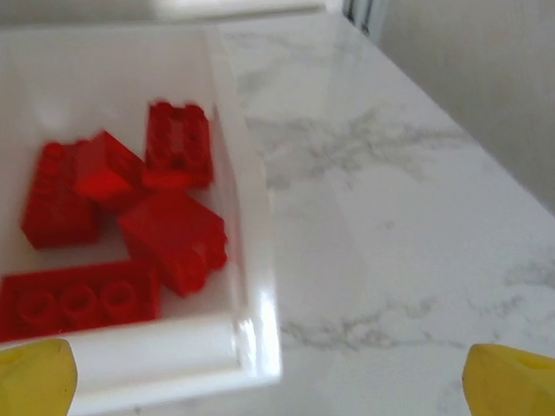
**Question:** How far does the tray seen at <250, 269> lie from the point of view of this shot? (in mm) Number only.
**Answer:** 133

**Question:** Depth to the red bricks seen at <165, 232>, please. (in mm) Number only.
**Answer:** 178

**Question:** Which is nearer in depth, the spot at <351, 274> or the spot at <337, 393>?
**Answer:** spot at <337, 393>

